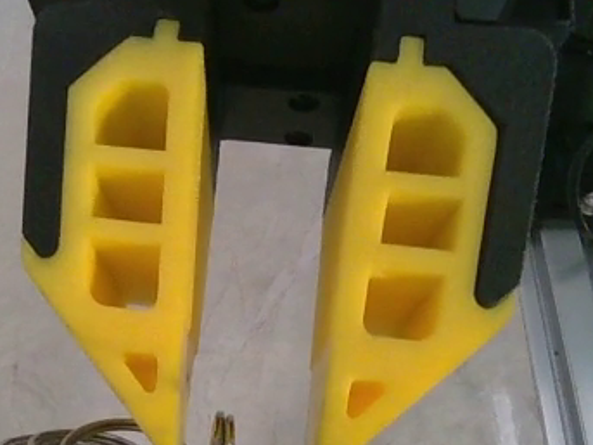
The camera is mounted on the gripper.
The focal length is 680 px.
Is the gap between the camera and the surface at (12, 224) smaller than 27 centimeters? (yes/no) no
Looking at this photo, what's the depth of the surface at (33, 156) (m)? 0.098 meters
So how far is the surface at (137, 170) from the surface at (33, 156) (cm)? 1.6 centimeters
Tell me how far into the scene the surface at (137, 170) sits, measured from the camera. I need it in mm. 98 millimeters
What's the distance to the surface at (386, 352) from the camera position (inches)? 3.9 inches
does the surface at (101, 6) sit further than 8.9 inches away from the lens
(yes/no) no
